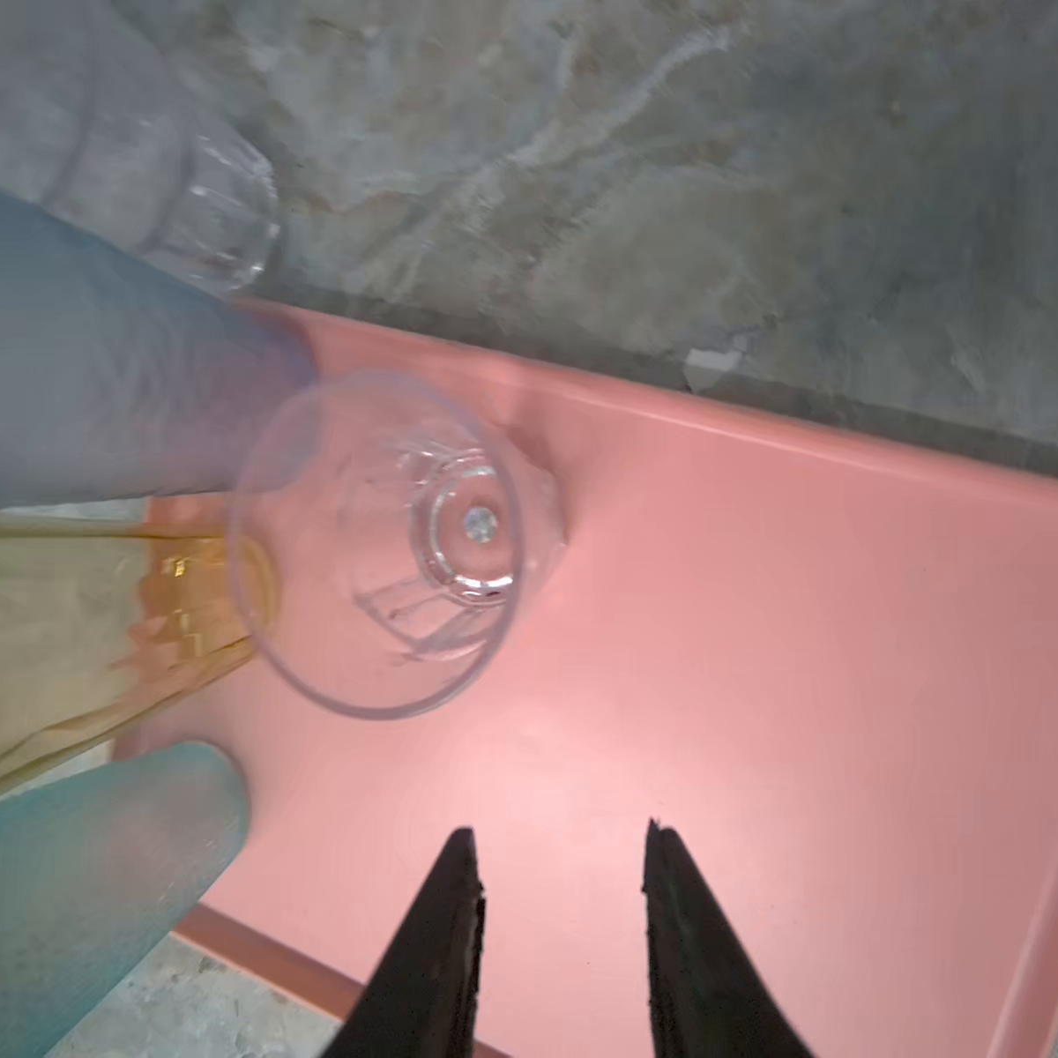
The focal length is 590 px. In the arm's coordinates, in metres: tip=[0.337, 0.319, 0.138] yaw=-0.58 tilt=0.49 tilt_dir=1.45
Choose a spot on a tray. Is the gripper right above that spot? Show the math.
Tray: pixel (843, 655)
Spot straight below the gripper: (631, 654)
Error right in the image ~ 0.075 m
Error up in the image ~ 0.005 m
Image right, in the arm's axes = (cos(yaw), sin(yaw)) = (cos(-0.58), sin(-0.58)) = (0.836, -0.548)
Image up, in the arm's axes = (-sin(yaw), cos(yaw)) = (0.548, 0.836)
Move = error right * image right + error up * image up = 0.075 * (0.836, -0.548) + 0.005 * (0.548, 0.836) = (0.065, -0.037) m
New position = tip + move = (0.337, 0.319) + (0.065, -0.037) = (0.402, 0.282) m
Length of the move = sqrt(0.065**2 + (-0.037)**2) = 0.075 m
Lined up (within 0.02 m)? 0.075 >= 0.02, so no
